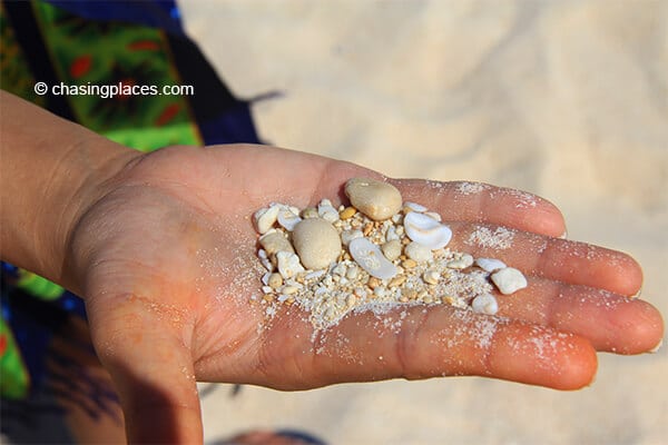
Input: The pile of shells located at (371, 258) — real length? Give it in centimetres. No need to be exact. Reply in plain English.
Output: The longest visible dimension of the pile of shells located at (371, 258) is 7 centimeters.
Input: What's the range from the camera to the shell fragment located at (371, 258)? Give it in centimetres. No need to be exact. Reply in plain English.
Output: The shell fragment located at (371, 258) has a depth from the camera of 30 centimeters.
